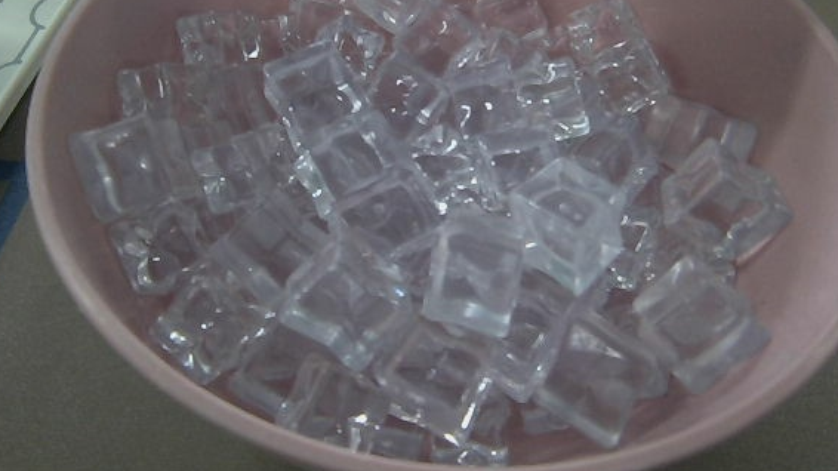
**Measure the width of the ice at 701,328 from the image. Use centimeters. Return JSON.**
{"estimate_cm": 2.5}

